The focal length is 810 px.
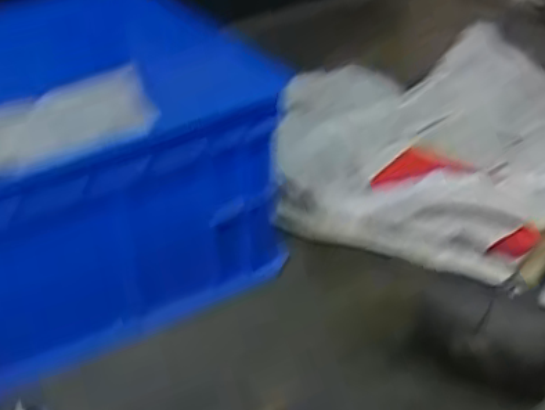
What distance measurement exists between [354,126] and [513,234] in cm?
30.3

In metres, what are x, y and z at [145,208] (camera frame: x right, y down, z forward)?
(-0.107, 0.003, 0.682)

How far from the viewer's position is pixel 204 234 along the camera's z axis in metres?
0.746

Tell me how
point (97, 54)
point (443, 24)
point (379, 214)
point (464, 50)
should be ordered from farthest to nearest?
point (443, 24) > point (464, 50) > point (97, 54) > point (379, 214)

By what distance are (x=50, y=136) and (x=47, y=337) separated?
381 mm

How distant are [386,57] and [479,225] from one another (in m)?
0.652

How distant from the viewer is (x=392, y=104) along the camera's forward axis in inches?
42.70

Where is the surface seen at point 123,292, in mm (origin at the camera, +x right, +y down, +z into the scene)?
(-133, 78, 722)

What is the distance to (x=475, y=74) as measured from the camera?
3.560ft

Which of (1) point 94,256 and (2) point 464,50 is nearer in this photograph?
(1) point 94,256

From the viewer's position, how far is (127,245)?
2.279 feet

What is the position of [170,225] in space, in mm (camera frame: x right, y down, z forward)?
(-90, 18, 713)

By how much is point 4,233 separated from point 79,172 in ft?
0.239

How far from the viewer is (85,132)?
1051 mm

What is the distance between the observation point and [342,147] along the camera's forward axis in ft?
3.413

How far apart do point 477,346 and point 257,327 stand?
0.197 metres

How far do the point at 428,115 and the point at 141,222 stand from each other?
0.505 meters

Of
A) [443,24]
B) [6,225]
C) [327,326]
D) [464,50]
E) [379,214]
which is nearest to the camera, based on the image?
[6,225]

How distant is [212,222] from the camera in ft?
2.442

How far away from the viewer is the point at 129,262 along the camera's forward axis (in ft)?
2.321

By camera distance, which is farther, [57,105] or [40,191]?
[57,105]

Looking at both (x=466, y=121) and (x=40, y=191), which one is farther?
(x=466, y=121)

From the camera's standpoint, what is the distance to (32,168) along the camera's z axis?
2.003ft
